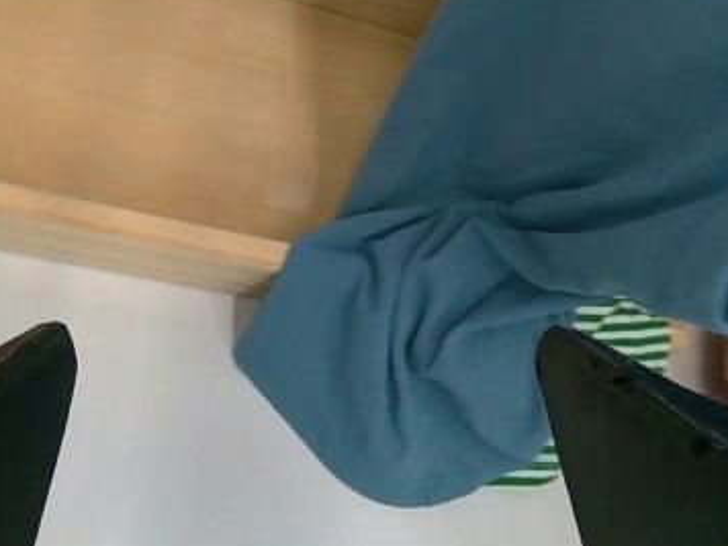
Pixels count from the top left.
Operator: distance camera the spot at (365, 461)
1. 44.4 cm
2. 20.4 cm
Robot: 1.
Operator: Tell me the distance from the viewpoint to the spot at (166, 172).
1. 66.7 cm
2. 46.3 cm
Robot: 2.
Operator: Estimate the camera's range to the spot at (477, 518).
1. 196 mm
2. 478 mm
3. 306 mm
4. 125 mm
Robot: 2.
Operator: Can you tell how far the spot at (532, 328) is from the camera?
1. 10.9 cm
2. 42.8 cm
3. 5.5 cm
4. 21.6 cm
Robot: 2.
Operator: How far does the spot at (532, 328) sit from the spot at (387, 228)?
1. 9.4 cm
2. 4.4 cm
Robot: 1.
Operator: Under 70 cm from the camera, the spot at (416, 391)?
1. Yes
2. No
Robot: 1.
